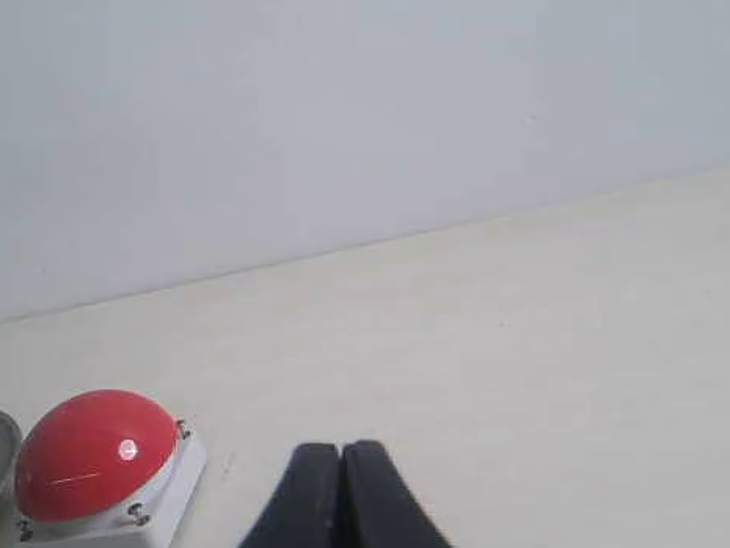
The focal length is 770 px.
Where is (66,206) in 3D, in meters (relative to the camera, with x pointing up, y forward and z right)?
(0.060, 0.682, -0.266)

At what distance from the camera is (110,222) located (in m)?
0.69

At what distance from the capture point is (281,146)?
0.66m

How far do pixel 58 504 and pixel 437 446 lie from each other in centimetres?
20.2

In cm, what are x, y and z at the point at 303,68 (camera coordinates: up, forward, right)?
(16.5, 62.4, -4.9)

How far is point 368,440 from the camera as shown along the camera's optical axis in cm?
45.1

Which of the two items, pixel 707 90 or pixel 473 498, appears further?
pixel 707 90

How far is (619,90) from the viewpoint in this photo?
0.64 meters

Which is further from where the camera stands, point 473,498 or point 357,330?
point 357,330

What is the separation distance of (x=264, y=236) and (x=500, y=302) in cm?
24.1

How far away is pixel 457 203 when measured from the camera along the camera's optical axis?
681mm

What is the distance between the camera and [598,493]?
1.244 ft

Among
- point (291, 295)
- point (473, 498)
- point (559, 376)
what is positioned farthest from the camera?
point (291, 295)

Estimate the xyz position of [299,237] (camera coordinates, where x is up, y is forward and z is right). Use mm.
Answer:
(33, 697, -60)

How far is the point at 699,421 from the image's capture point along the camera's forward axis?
0.41 m

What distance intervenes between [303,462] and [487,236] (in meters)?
0.56

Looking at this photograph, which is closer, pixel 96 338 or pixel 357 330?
pixel 357 330

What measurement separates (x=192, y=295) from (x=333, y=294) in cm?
14.2

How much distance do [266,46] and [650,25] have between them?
298 mm

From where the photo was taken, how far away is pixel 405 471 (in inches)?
16.55

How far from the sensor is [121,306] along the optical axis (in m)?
0.70

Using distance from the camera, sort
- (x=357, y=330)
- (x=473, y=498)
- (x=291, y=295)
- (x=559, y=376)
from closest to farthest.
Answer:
(x=473, y=498) → (x=559, y=376) → (x=357, y=330) → (x=291, y=295)

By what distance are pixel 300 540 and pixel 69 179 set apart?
0.65 m
